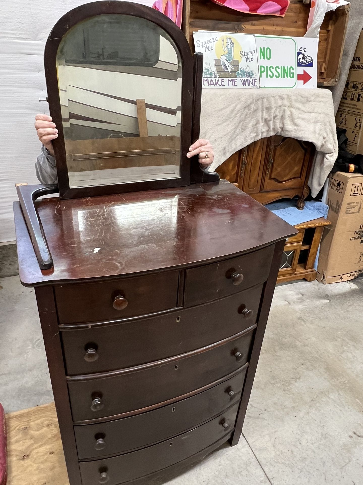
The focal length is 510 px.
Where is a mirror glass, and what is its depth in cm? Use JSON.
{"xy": [119, 101], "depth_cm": 173.6}
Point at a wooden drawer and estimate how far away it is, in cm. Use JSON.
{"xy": [158, 334], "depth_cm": 162.8}
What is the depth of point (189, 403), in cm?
186.0
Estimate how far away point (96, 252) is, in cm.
150.1
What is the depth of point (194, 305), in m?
1.626
